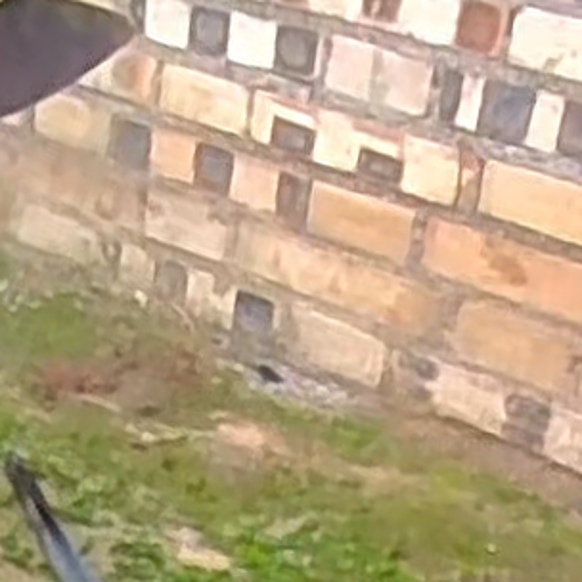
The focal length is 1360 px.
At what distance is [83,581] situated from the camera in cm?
98.0

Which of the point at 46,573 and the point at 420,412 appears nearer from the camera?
the point at 46,573

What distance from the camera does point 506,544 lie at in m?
1.082

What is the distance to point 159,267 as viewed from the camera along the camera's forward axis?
1450 mm

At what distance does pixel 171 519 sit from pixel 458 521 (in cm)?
23.2

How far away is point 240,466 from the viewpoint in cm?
116.4

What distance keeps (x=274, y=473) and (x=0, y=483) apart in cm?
22.7

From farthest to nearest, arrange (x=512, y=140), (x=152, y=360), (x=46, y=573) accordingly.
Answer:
(x=152, y=360)
(x=512, y=140)
(x=46, y=573)

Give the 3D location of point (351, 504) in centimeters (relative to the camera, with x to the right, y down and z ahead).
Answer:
(5.0, 17.5, 113.1)

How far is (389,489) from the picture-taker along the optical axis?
3.787 feet

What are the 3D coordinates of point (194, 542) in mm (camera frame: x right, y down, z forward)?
(-73, 191, 1048)

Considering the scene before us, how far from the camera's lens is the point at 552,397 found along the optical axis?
121.0cm

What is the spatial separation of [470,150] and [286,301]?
0.857 feet

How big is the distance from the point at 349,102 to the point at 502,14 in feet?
0.579

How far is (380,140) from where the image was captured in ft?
4.115

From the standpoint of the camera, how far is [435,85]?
3.984 feet

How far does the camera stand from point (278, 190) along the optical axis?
4.378 ft

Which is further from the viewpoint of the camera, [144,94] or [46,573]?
[144,94]

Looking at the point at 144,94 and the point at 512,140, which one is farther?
the point at 144,94

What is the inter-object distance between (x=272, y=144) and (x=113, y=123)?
207mm

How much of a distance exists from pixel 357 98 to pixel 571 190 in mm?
225

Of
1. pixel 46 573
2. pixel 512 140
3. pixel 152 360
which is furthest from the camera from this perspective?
pixel 152 360

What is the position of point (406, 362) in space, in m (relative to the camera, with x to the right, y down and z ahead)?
(0.110, 0.068, 1.295)
